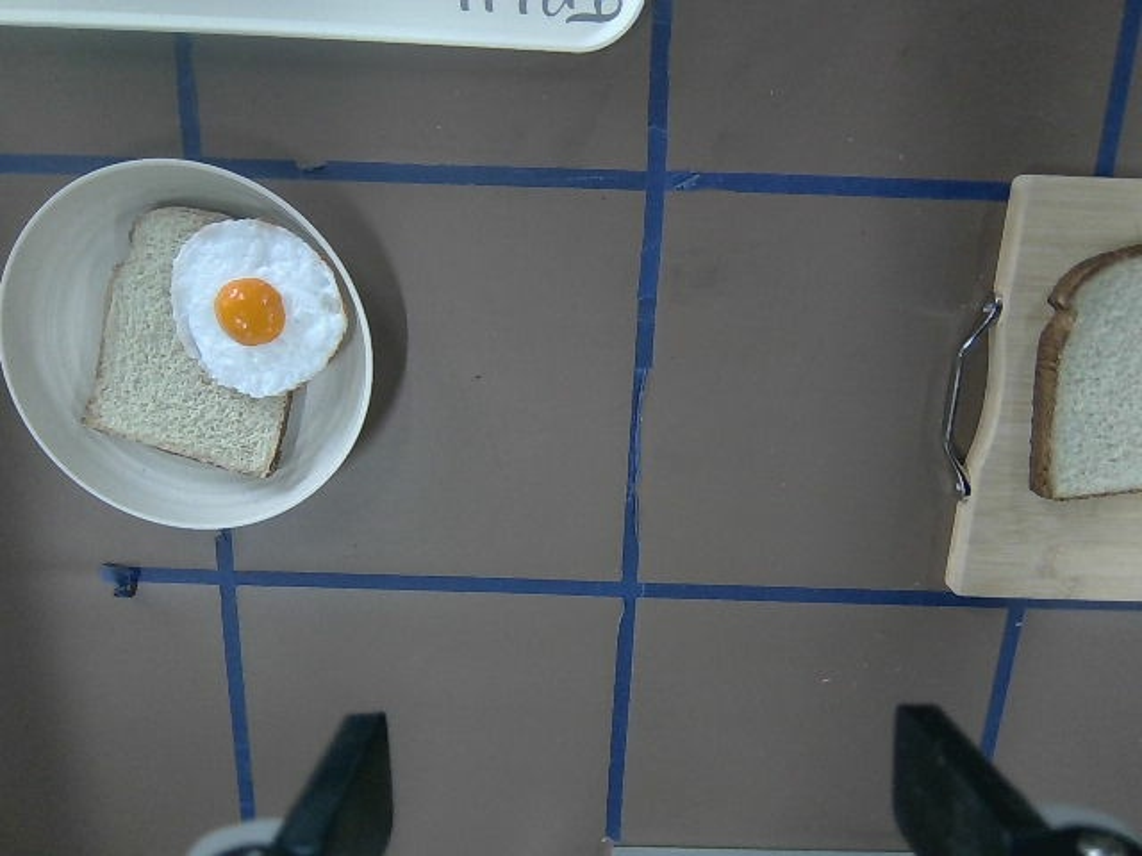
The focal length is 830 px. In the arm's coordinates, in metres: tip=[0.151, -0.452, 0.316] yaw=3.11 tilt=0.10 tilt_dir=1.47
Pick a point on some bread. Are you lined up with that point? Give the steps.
Bread: pixel (1089, 361)
Spot straight below the gripper: (600, 412)
Gap right in the picture ≈ 0.257 m
Gap up in the picture ≈ 0.026 m
Picture right, in the arm's axes = (cos(yaw), sin(yaw)) = (cos(3.11), sin(3.11)) = (-1.000, 0.032)
Picture up, in the arm's axes = (-sin(yaw), cos(yaw)) = (-0.032, -1.000)
Move = gap right · picture right + gap up · picture up = 0.257 · (-1.000, 0.032) + 0.026 · (-0.032, -1.000) = (-0.258, -0.018) m
Target = tip + move = (0.151, -0.452) + (-0.258, -0.018) = (-0.107, -0.470) m
Distance to move = √((-0.258)² + (-0.018)²) = 0.259 m
Lined up (within 0.02 m)? 0.259 ≥ 0.02, so no
